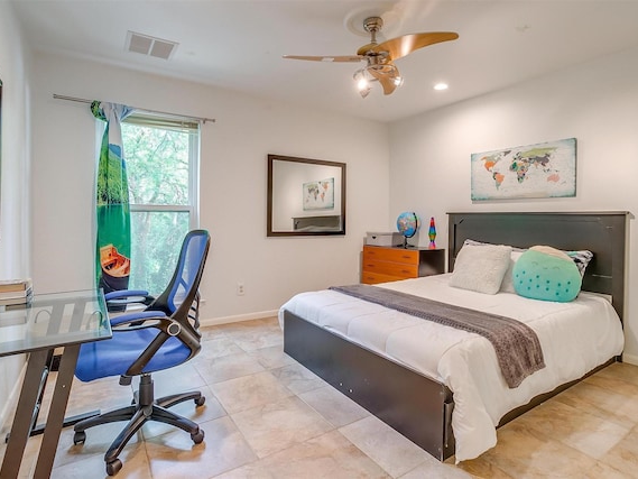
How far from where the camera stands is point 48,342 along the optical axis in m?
1.25

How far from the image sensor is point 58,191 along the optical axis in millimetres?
3103

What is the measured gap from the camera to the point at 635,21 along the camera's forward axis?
241cm

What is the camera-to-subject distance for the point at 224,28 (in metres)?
2.58

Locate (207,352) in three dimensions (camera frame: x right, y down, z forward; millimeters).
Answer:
(-936, 955, 3066)

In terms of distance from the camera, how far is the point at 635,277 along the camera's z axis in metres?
2.81

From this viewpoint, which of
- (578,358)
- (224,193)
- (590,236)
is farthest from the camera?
(224,193)

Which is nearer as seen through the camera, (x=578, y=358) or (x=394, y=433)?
(x=394, y=433)

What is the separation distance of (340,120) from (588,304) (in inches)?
130

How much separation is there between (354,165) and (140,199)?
102 inches

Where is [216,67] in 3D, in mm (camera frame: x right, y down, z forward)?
(-910, -1533, 3243)

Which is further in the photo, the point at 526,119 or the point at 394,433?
the point at 526,119

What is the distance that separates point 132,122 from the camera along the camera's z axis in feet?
11.2

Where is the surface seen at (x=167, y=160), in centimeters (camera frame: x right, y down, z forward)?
(-152, -79, 365)

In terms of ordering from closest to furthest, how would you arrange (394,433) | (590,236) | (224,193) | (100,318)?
(100,318) < (394,433) < (590,236) < (224,193)

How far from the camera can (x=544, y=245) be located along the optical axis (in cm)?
327

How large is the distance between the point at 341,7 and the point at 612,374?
326 centimetres

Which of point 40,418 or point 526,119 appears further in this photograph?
point 526,119

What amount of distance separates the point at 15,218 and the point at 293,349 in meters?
2.13

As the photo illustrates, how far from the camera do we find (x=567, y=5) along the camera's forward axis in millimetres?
2229

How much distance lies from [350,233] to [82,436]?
11.6 ft

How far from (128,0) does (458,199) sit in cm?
349

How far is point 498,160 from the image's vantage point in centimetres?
367
